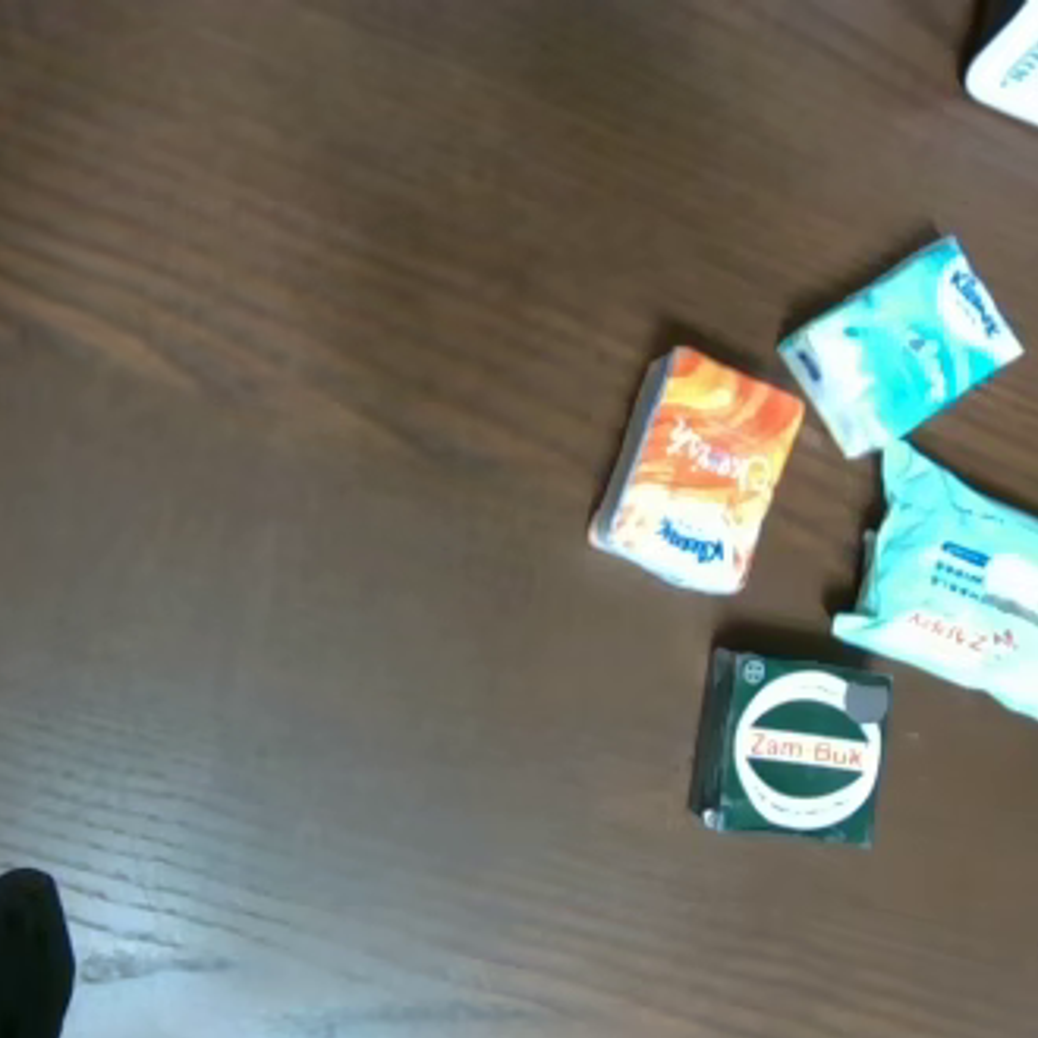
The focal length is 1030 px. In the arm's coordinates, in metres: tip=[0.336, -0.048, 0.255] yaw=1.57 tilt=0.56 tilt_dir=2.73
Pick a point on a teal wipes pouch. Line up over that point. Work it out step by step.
Teal wipes pouch: pixel (998, 602)
Where the gripper would land: (358, 705)
Error right in the picture ≈ 0.225 m
Error up in the picture ≈ 0.038 m
Picture right, in the arm's axes = (cos(yaw), sin(yaw)) = (cos(1.57), sin(1.57)) = (0.001, 1.000)
Picture up, in the arm's axes = (-sin(yaw), cos(yaw)) = (-1.000, 0.001)
Move = error right * picture right + error up * picture up = 0.225 * (0.001, 1.000) + 0.038 * (-1.000, 0.001) = (-0.038, 0.225) m
New position = tip + move = (0.336, -0.048) + (-0.038, 0.225) = (0.298, 0.177) m
Distance to move = sqrt((-0.038)^2 + 0.225^2) = 0.228 m
Lined up to begin with (within 0.02 m)? 0.228 >= 0.02, so no
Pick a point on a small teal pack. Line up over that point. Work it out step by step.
Small teal pack: pixel (888, 360)
Where the gripper would land: (358, 705)
Error right in the picture ≈ 0.183 m
Error up in the picture ≈ 0.125 m
Picture right, in the arm's axes = (cos(yaw), sin(yaw)) = (cos(1.57), sin(1.57)) = (0.001, 1.000)
Picture up, in the arm's axes = (-sin(yaw), cos(yaw)) = (-1.000, 0.001)
Move = error right * picture right + error up * picture up = 0.183 * (0.001, 1.000) + 0.125 * (-1.000, 0.001) = (-0.125, 0.183) m
New position = tip + move = (0.336, -0.048) + (-0.125, 0.183) = (0.211, 0.135) m
Distance to move = sqrt((-0.125)^2 + 0.183^2) = 0.222 m
Lined up to begin with (within 0.02 m)? 0.222 >= 0.02, so no
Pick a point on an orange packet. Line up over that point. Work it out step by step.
Orange packet: pixel (712, 429)
Where the gripper would land: (358, 705)
Error right in the picture ≈ 0.116 m
Error up in the picture ≈ 0.096 m
Picture right, in the arm's axes = (cos(yaw), sin(yaw)) = (cos(1.57), sin(1.57)) = (0.001, 1.000)
Picture up, in the arm's axes = (-sin(yaw), cos(yaw)) = (-1.000, 0.001)
Move = error right * picture right + error up * picture up = 0.116 * (0.001, 1.000) + 0.096 * (-1.000, 0.001) = (-0.096, 0.116) m
New position = tip + move = (0.336, -0.048) + (-0.096, 0.116) = (0.240, 0.068) m
Distance to move = sqrt((-0.096)^2 + 0.116^2) = 0.151 m
Lined up to begin with (within 0.02 m)? 0.151 >= 0.02, so no
